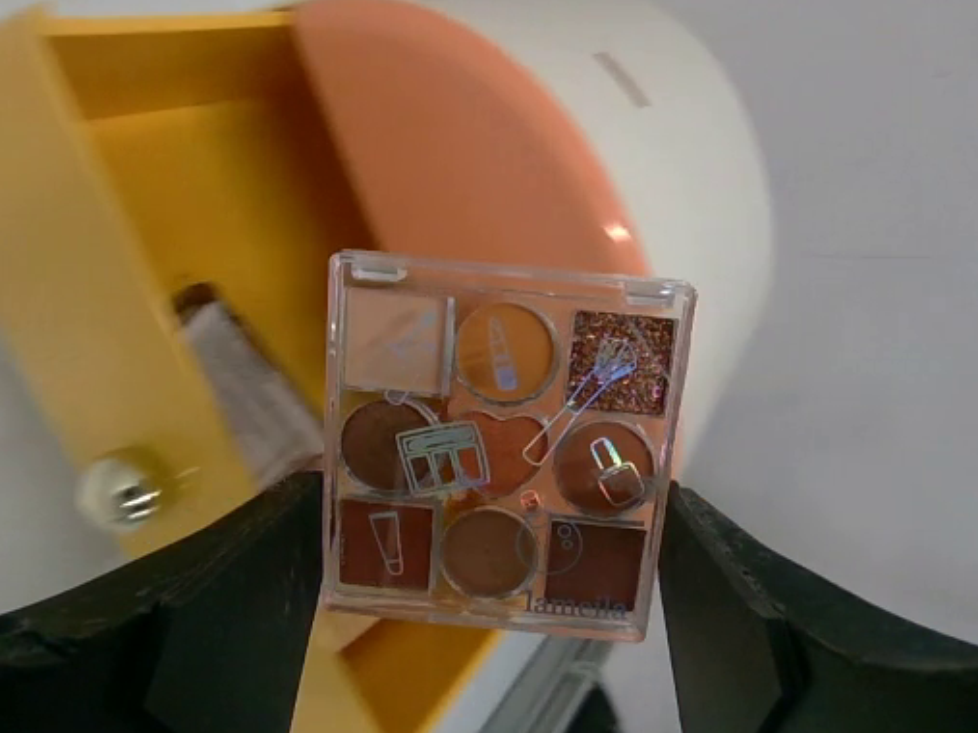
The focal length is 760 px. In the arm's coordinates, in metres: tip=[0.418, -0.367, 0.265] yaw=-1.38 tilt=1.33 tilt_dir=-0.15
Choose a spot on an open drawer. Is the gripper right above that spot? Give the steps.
Open drawer: at (18, 191)
Spot straight below the gripper: (490, 496)
Gap right in the picture: about -0.059 m
Gap up in the picture: about 0.076 m
Picture right, in the arm's axes = (cos(yaw), sin(yaw)) = (cos(-1.38), sin(-1.38)) = (0.190, -0.982)
Picture up, in the arm's axes = (-sin(yaw), cos(yaw)) = (0.982, 0.190)
Move = gap right * picture right + gap up * picture up = -0.059 * (0.190, -0.982) + 0.076 * (0.982, 0.190) = (0.063, 0.072) m
New position = tip + move = (0.418, -0.367) + (0.063, 0.072) = (0.481, -0.295) m
Length of the move = sqrt(0.063^2 + 0.072^2) = 0.096 m
Lined up (within 0.02 m)? 0.096 >= 0.02, so no
